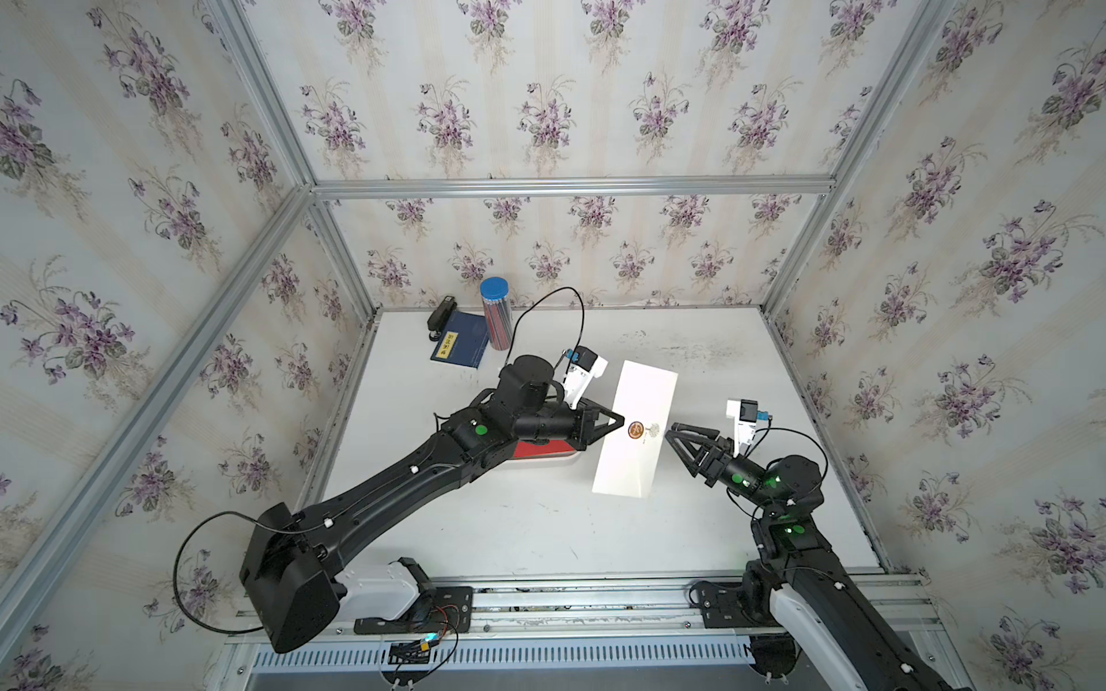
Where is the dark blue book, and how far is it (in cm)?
(465, 337), 115.4 cm
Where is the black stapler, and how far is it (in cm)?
(438, 318), 114.6 cm
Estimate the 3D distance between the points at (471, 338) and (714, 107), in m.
0.79
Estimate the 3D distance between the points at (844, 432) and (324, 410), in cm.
126.2
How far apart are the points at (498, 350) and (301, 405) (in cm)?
47.7
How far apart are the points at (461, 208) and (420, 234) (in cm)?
14.0
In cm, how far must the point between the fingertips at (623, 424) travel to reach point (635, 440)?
4.1
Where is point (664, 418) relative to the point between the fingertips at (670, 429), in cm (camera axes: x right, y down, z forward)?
-1.8, -2.3, -2.9
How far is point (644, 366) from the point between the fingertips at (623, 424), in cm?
10.1
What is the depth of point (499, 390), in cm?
55.7
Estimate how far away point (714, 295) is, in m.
1.25
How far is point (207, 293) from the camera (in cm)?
70.5
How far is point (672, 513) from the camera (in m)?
0.86
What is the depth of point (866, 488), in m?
0.92
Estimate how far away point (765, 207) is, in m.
1.04
